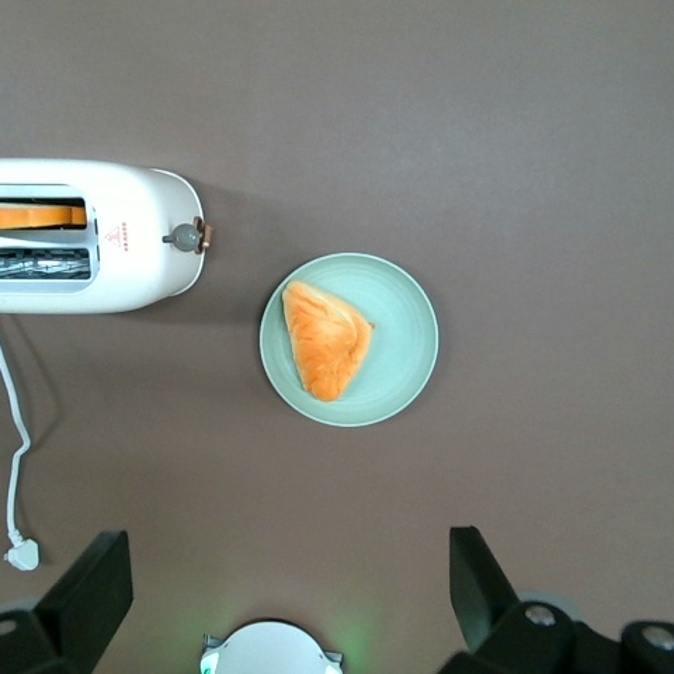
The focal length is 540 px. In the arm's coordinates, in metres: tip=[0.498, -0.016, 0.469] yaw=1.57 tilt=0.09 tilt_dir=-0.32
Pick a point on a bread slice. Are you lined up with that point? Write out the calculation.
Bread slice: pixel (330, 336)
Where the gripper would land: (333, 300)
Error right in the image: about -0.003 m
Error up in the image: about -0.035 m
Image right, in the arm's axes = (cos(yaw), sin(yaw)) = (cos(1.57), sin(1.57)) = (0.001, 1.000)
Image up, in the arm's axes = (-sin(yaw), cos(yaw)) = (-1.000, 0.001)
Move = error right * image right + error up * image up = -0.003 * (0.001, 1.000) + (-0.035) * (-1.000, 0.001) = (0.035, -0.003) m
Target = tip + move = (0.498, -0.016) + (0.035, -0.003) = (0.533, -0.019) m
Distance to move = sqrt(0.035^2 + (-0.003)^2) = 0.035 m
Lined up (within 0.02 m)? 0.035 >= 0.02, so no
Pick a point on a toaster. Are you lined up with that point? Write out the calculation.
Toaster: pixel (134, 242)
Where the gripper would land: (333, 300)
Error right in the image: about -0.160 m
Error up in the image: about 0.071 m
Image right, in the arm's axes = (cos(yaw), sin(yaw)) = (cos(1.57), sin(1.57)) = (0.001, 1.000)
Image up, in the arm's axes = (-sin(yaw), cos(yaw)) = (-1.000, 0.001)
Move = error right * image right + error up * image up = -0.160 * (0.001, 1.000) + 0.071 * (-1.000, 0.001) = (-0.071, -0.160) m
Target = tip + move = (0.498, -0.016) + (-0.071, -0.160) = (0.427, -0.176) m
Distance to move = sqrt((-0.071)^2 + (-0.160)^2) = 0.175 m
Lined up (within 0.02 m)? 0.175 >= 0.02, so no
